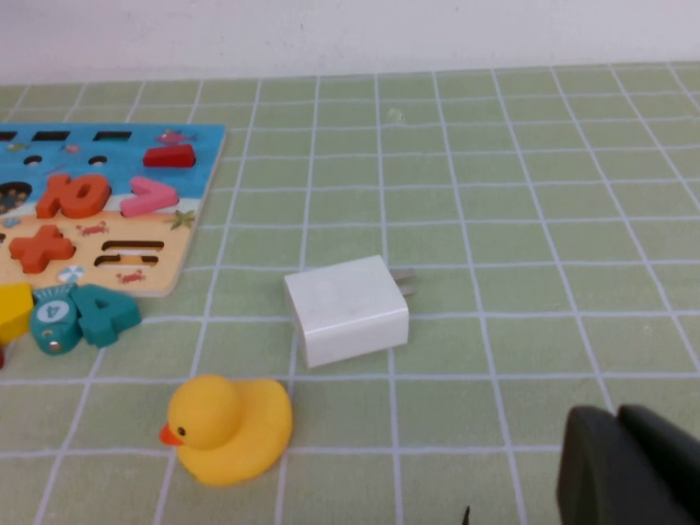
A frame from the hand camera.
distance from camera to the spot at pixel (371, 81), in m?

0.561 m

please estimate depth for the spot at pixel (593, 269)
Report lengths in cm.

39.5 cm

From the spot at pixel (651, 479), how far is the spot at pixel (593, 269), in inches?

12.9 in

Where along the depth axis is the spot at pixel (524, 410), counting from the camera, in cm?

32.4 cm

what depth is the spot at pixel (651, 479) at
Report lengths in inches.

3.4 in

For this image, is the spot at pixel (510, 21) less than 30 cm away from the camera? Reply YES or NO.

NO

